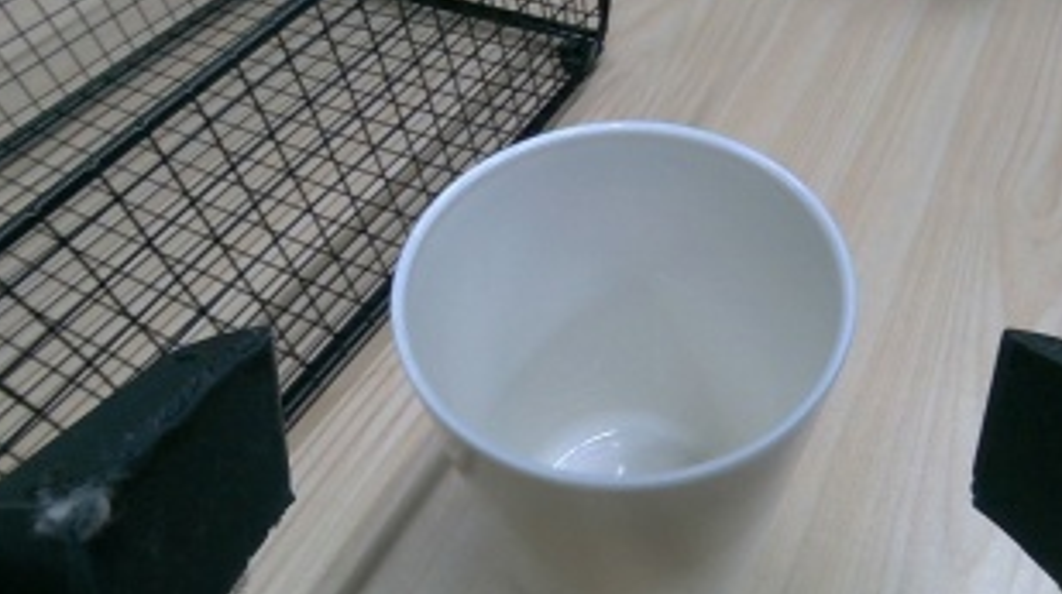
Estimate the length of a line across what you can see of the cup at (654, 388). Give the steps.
Actual size ≈ 6.7 cm
Opposite edges: (400, 264), (792, 455)
Size in the image = √((792 - 400)² + (455 - 264)²) = 436 px
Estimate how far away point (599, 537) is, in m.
0.111
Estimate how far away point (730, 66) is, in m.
0.316
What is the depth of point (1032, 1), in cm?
32.6
